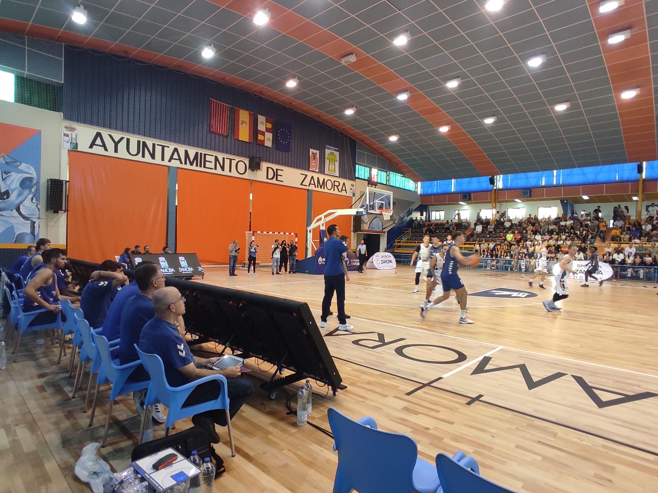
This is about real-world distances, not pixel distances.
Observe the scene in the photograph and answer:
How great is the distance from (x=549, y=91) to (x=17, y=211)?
19920 mm

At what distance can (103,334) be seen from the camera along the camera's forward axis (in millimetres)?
3607

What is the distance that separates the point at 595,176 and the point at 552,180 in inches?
96.8

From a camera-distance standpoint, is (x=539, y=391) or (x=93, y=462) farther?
(x=539, y=391)

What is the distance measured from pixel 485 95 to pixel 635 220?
46.6 ft

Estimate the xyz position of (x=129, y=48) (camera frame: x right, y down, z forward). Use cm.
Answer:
(-736, -731, 1389)

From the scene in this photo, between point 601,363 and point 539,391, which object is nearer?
point 539,391

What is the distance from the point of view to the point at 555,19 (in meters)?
11.0

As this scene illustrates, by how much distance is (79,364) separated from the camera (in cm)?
376

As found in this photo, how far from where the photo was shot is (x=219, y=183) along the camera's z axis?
1795 centimetres

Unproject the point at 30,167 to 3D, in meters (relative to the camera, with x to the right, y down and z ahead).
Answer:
(-9.87, -2.63, 12.42)

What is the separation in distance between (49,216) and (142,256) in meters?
3.90

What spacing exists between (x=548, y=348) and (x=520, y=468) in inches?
148

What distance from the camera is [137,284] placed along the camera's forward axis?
10.2 feet

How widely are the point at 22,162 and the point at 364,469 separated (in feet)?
49.4

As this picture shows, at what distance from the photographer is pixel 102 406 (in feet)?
11.6

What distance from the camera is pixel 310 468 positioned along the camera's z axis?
261 centimetres

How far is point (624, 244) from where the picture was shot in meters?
20.7

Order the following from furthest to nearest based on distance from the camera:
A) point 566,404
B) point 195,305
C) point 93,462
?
point 195,305, point 566,404, point 93,462

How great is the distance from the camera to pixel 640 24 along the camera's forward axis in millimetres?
10945

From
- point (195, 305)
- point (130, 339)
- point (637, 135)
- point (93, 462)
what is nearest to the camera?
point (93, 462)

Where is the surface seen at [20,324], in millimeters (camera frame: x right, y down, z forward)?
(-3848, 971, 4688)

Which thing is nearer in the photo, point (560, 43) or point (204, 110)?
point (560, 43)
